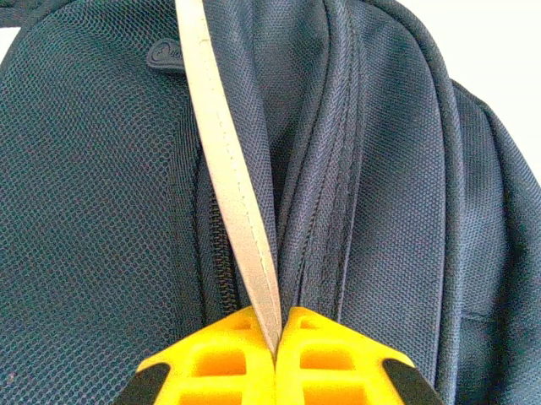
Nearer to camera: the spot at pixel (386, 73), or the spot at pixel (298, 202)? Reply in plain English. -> That would be the spot at pixel (298, 202).
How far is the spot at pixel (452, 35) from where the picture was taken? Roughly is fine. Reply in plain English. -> Somewhere near 475 mm.
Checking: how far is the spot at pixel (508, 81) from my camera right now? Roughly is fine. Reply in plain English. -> About 503 mm from the camera.
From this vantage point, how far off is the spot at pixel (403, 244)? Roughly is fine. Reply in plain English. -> Its depth is about 109 mm.
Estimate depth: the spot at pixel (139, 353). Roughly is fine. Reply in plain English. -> Its depth is about 104 mm.
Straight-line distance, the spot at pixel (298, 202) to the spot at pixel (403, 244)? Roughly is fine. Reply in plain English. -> The distance is about 42 mm.
